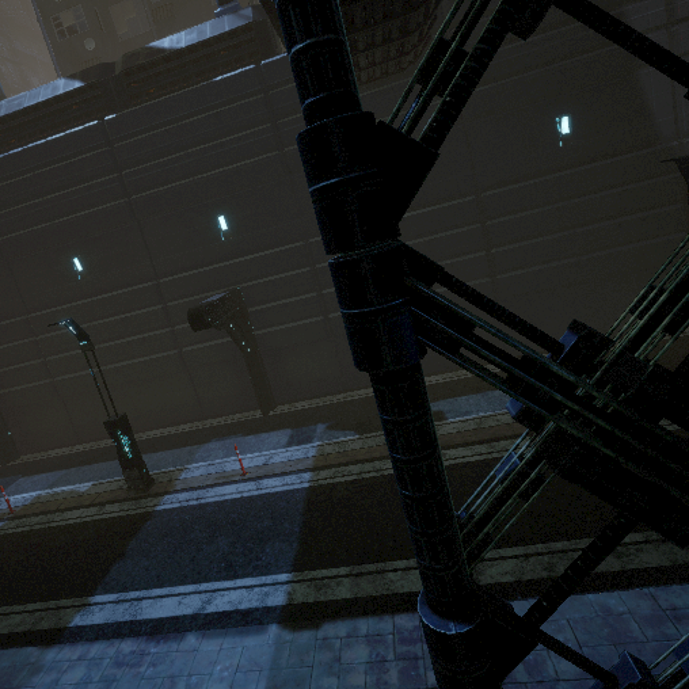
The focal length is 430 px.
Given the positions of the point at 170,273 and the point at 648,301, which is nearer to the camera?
the point at 648,301

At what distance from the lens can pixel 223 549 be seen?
32.2ft

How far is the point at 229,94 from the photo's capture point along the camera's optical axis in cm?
1386

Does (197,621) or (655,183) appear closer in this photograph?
(197,621)

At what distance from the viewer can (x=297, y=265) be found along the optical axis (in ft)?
50.6

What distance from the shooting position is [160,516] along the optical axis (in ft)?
38.2

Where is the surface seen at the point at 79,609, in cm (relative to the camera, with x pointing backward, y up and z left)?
(-902, -548, 554)

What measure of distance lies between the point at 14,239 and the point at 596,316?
71.2 ft

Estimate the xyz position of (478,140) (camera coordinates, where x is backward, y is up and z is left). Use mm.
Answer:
(-14063, 6683, -4303)

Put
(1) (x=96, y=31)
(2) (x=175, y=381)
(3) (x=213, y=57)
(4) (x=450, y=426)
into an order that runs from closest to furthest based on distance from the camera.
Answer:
(4) (x=450, y=426) < (3) (x=213, y=57) < (2) (x=175, y=381) < (1) (x=96, y=31)

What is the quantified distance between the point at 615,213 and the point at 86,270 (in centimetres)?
1893

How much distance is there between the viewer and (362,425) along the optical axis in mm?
13946

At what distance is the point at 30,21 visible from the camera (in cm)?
6004

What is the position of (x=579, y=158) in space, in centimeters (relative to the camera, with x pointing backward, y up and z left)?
(-1407, 600, -745)

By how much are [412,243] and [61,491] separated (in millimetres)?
14680

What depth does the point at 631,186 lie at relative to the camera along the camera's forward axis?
46.1ft

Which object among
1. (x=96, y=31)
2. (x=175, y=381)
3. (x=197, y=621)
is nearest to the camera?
(x=197, y=621)

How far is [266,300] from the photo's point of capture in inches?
627

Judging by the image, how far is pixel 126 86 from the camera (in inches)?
567

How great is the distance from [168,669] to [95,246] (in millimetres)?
14246

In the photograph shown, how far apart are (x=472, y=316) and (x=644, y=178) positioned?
1550 centimetres

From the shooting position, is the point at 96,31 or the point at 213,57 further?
the point at 96,31

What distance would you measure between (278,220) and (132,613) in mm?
11907
